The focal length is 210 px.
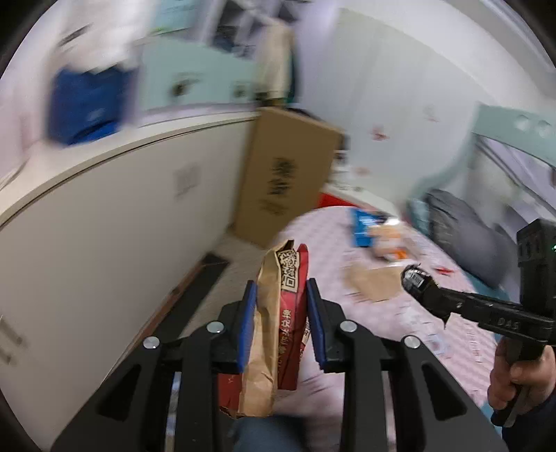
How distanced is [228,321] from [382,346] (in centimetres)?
6.3

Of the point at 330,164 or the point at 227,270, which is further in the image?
the point at 227,270

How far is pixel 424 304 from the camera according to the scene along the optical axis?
0.155 m

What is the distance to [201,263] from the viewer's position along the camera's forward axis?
1145 millimetres

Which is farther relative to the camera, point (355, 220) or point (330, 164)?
point (330, 164)

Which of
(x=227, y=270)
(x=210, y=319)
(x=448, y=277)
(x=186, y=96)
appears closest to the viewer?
(x=448, y=277)

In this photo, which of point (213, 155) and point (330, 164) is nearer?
point (213, 155)

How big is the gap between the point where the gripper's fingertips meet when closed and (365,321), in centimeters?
19.4

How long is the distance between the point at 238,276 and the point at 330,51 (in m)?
1.732

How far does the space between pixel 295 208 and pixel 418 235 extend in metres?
0.744

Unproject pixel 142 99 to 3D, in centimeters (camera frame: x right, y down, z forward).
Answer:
(-39.7, -38.5, 43.7)

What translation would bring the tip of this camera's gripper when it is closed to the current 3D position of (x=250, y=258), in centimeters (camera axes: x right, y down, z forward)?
(-17.7, 12.1, 115.2)

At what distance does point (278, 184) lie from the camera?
1.136 metres

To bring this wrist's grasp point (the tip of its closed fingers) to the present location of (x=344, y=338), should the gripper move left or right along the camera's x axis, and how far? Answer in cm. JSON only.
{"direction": "right", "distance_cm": 2.4}

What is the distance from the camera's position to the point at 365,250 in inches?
15.56

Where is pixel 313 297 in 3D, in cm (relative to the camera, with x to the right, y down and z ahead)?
(1.6, 3.2, 10.0)

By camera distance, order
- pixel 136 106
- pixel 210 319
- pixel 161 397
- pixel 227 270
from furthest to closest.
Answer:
1. pixel 227 270
2. pixel 210 319
3. pixel 136 106
4. pixel 161 397

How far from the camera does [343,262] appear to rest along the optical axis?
1.144 feet

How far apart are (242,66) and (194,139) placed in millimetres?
504

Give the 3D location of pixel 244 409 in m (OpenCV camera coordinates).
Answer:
(-0.017, 0.083, 0.074)

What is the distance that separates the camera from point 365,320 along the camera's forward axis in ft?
0.851

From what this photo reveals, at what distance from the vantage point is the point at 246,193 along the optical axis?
48.06 inches

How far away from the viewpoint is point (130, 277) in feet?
1.847

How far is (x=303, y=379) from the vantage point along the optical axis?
0.182 m

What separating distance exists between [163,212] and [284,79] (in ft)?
3.214

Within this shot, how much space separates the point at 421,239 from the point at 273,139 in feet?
2.689

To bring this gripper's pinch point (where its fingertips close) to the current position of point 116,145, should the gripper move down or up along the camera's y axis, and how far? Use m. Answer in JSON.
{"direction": "up", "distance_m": 0.234}
